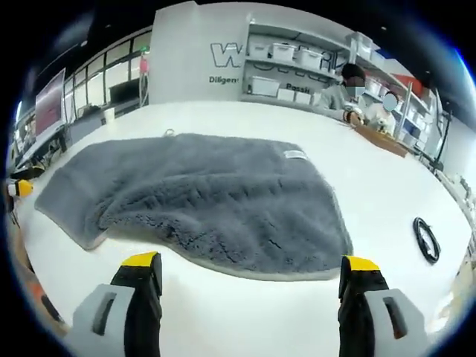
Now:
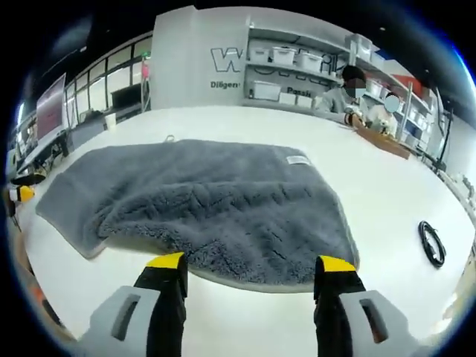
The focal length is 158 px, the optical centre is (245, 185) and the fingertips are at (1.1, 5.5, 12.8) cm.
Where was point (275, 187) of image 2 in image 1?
[273, 180]
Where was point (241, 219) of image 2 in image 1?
[239, 209]
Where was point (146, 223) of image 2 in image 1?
[147, 213]
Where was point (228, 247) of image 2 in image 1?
[226, 236]
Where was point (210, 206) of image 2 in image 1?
[210, 197]
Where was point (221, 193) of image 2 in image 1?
[220, 185]
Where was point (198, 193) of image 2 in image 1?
[198, 184]
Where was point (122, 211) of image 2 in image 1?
[124, 202]
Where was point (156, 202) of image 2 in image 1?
[157, 193]
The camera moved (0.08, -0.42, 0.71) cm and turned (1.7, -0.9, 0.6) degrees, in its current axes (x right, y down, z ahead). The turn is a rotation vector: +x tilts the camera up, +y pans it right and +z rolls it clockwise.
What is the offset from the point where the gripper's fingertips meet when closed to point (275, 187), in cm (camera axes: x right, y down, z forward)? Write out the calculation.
Match in image 1: (273, 180)
Lens distortion: small
With the camera's turn undone = (273, 180) rotated by (-1.7, 0.9, -0.6) degrees = (276, 184)
Disparity in y = 184 - 187 = -3 px, too small to triangulate
Estimated depth ≈ 22.0 cm
Right of the camera = (x - centre x) · depth / focal length = (275 - 245) · 22.0 / 158 = 4.2 cm
Down from the camera = (y - centre y) · depth / focal length = (187 - 185) · 22.0 / 158 = 0.3 cm
Offset = (right, down, depth) - fingertips = (4.2, 0.3, 22.0) - (1.1, 5.5, 12.8) = (3.1, -5.2, 9.2) cm
Between the fingers? no
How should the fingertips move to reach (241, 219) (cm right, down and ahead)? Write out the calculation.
Match in image 1: (239, 209)
Lens distortion: small
With the camera's turn undone = (239, 209) rotated by (-1.7, 0.9, -0.6) degrees = (242, 214)
Disparity in y = 214 - 219 = -5 px, too small to triangulate
Estimated depth ≈ 17.6 cm
Right of the camera = (x - centre x) · depth / focal length = (241 - 245) · 17.6 / 158 = -0.4 cm
Down from the camera = (y - centre y) · depth / focal length = (219 - 185) · 17.6 / 158 = 3.8 cm
Offset = (right, down, depth) - fingertips = (-0.4, 3.8, 17.6) - (1.1, 5.5, 12.8) = (-1.5, -1.7, 4.8) cm
Between the fingers? no
